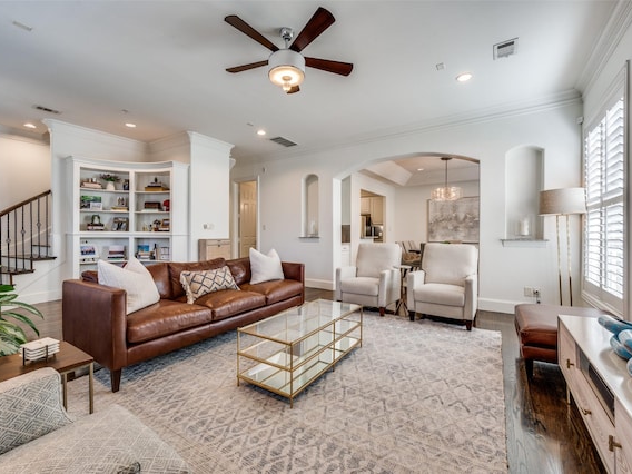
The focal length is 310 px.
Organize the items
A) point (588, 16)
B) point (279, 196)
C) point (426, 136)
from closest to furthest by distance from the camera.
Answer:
point (588, 16)
point (426, 136)
point (279, 196)

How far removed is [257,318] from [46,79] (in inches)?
143

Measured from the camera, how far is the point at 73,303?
2.44 metres

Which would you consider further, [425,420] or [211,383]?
[211,383]

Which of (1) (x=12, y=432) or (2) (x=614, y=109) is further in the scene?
(2) (x=614, y=109)

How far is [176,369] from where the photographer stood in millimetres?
2451

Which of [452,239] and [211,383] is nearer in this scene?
[211,383]

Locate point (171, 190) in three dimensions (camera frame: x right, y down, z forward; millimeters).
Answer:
(-2449, -781, 5119)

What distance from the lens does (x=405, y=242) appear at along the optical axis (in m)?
8.90

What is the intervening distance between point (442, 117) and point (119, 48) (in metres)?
4.08

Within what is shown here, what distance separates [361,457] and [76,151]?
5.95m

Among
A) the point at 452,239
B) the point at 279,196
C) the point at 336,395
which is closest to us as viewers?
the point at 336,395

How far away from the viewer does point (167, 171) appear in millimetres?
5178

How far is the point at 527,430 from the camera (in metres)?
1.80

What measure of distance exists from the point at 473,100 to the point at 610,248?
228cm

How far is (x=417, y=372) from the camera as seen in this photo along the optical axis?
2468mm

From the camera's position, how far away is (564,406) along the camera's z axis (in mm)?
2019

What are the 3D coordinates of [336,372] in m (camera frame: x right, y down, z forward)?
(0.16, 1.07, 2.44)

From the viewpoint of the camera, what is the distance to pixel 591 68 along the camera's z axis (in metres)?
3.23

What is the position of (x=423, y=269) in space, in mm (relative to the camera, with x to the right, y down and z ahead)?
(1490, 459, 4331)

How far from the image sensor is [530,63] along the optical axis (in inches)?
127

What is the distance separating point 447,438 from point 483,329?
85.1 inches

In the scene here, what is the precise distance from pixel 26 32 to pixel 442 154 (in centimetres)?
504
